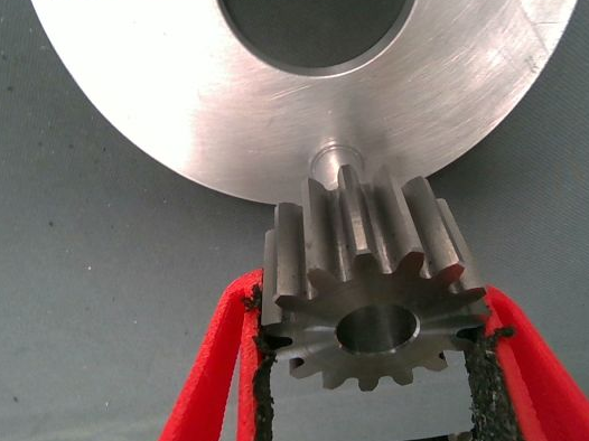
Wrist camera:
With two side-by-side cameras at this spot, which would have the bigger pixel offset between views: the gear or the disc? The gear.
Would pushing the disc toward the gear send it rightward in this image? Yes.
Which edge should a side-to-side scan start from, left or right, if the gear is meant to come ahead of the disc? Right.
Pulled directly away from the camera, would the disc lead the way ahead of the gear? Yes.
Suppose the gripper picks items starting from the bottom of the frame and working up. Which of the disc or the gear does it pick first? The gear.
